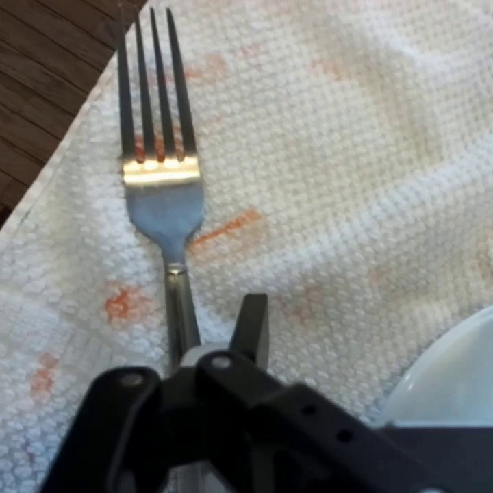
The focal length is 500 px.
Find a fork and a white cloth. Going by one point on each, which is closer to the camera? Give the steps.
Fork: pixel (162, 180), depth ≈ 18.2 cm
White cloth: pixel (452, 172), depth ≈ 20.8 cm
Compare the depths: 18.2 < 20.8
Answer: fork
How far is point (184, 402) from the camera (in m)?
0.11
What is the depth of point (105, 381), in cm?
10.6
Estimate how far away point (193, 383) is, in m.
0.11
